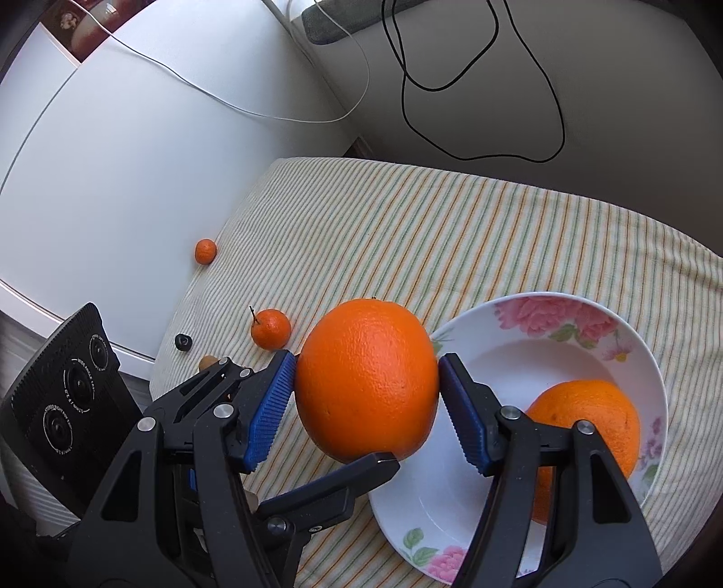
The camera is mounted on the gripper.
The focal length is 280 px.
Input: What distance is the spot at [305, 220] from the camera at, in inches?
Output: 11.9 in
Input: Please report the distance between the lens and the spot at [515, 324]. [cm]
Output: 13.8 cm
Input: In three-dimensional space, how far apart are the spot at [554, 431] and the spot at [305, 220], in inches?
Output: 11.6 in
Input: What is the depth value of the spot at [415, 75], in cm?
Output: 32.9 cm
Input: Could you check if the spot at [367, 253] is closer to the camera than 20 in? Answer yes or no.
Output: yes
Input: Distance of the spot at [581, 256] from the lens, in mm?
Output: 151 mm
